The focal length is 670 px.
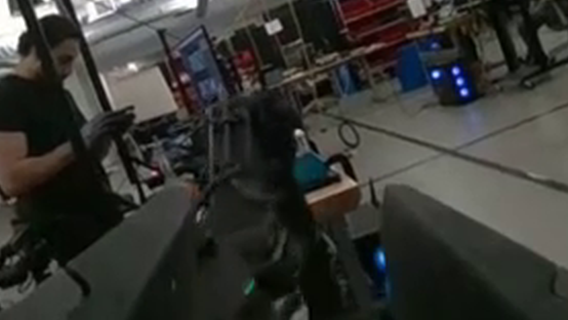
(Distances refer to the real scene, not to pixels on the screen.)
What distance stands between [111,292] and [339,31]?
20.045 ft

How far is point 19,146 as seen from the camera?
196.1 cm

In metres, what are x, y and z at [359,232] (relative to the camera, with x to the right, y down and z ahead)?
(0.295, 0.283, 2.716)

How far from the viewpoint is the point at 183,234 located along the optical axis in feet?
0.293

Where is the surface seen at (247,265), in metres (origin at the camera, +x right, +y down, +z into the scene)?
(-0.022, 0.060, 0.393)

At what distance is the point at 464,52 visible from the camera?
624.4 cm

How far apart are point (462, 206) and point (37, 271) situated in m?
2.714

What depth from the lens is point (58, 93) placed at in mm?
2047

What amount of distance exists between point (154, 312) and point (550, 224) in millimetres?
3595

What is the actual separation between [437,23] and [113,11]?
290.4cm

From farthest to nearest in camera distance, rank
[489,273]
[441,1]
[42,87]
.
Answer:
[441,1], [42,87], [489,273]

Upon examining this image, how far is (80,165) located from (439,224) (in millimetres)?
2068

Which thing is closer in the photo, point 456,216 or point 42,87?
point 456,216

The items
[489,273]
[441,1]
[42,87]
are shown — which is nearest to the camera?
[489,273]

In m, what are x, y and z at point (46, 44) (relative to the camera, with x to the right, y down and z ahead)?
(-0.746, -0.362, 2.013)

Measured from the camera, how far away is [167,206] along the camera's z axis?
9.4 centimetres

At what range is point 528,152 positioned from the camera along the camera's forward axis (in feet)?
14.799

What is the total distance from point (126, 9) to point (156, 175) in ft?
10.336

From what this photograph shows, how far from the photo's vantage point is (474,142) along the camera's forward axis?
506.4 centimetres

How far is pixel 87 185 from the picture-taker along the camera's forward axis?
6.791ft

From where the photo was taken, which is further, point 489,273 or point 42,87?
point 42,87

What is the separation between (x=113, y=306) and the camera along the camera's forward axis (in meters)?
0.067
